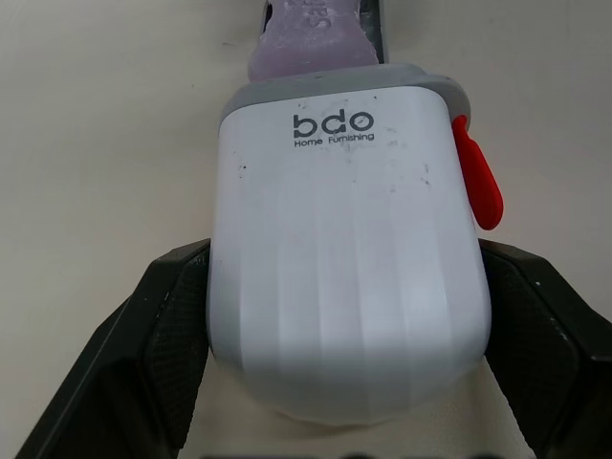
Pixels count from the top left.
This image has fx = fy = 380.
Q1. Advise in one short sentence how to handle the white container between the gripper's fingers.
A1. Grip it firmly but gently by its two opposite sides so it doesn't slip or get crushed.

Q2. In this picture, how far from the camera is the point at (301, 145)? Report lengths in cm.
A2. 8.5 centimetres

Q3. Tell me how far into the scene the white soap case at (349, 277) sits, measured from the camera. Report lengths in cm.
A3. 7.1 centimetres

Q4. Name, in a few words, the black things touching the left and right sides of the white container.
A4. The gripper's fingers

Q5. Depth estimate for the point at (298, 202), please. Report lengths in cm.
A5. 7.9 centimetres

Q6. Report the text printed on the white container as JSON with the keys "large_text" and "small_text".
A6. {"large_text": "bdo", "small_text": "Home Furnishing"}

